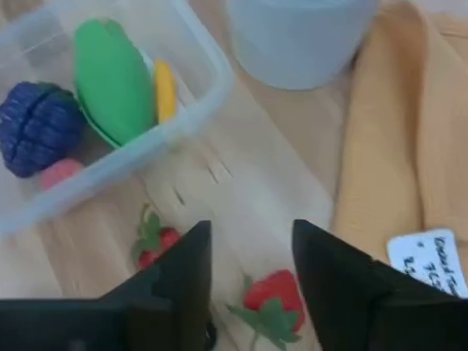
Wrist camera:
In the picture, if the white tag at (423, 257) slid a little to the left, would the sideways gap between the white tag at (423, 257) and the strawberry at (272, 311) widen?
No
If the white tag at (423, 257) is going to bump into the strawberry at (272, 311) by moving sideways, it has to move which way in the picture, right or left?
Left
